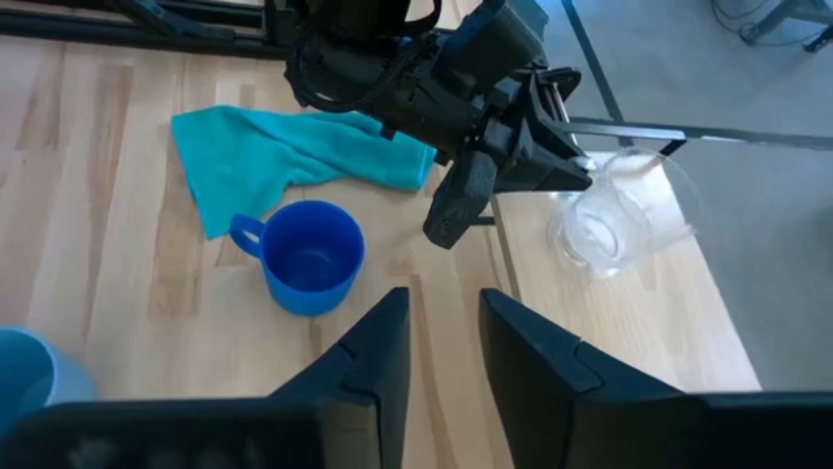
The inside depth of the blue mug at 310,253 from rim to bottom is 89 mm.
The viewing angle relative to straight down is 30°.
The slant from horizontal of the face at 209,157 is 6°.
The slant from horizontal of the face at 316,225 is 83°.
